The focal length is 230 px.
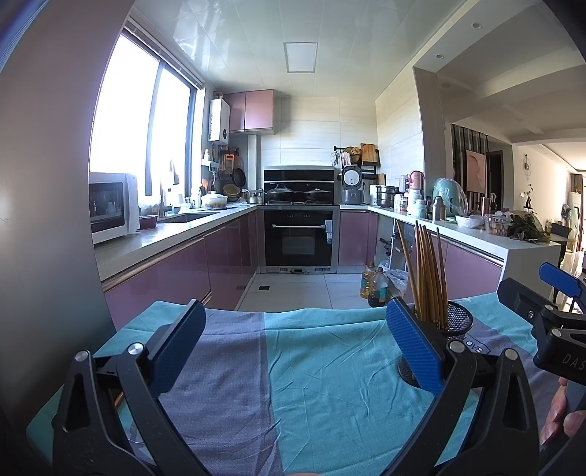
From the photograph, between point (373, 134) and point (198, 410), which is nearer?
point (198, 410)

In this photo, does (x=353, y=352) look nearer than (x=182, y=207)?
Yes

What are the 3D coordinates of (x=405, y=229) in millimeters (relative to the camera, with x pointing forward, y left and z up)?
(1546, -823, 58)

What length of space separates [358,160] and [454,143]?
161.7 cm

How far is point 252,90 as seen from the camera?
224.8 centimetres

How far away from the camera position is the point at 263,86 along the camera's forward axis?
7.191 ft

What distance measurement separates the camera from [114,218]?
0.591 metres

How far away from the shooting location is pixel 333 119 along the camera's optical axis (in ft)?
8.398

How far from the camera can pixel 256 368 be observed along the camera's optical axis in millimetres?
254

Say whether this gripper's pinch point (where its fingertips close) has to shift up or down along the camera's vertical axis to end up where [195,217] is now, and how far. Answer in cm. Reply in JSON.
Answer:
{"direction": "up", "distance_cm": 17.5}

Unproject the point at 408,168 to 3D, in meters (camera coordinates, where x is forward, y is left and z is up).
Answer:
(1.859, -1.063, 0.635)

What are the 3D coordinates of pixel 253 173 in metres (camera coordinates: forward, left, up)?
(2.643, 0.507, 0.766)

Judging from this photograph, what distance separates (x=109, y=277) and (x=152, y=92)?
5.115 feet

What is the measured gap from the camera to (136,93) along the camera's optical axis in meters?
1.025

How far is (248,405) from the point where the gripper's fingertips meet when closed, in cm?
16.9

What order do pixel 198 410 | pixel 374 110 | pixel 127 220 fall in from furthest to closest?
pixel 374 110 > pixel 127 220 > pixel 198 410

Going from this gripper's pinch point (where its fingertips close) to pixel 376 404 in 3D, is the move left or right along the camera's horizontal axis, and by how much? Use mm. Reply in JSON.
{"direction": "right", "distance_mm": 91}

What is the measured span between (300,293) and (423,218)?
1223 mm

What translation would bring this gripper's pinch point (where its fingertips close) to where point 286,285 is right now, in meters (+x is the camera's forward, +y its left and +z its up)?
(2.044, 0.082, -0.436)

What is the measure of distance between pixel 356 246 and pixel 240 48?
7.461ft

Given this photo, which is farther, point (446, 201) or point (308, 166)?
point (308, 166)

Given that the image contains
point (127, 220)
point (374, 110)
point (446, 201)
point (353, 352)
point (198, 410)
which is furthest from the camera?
point (374, 110)

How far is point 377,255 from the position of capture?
6.823ft

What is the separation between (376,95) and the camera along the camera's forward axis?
2.282m

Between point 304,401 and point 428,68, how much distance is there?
7.745ft

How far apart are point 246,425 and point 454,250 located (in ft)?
3.540

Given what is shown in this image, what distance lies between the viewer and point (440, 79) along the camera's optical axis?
1563mm
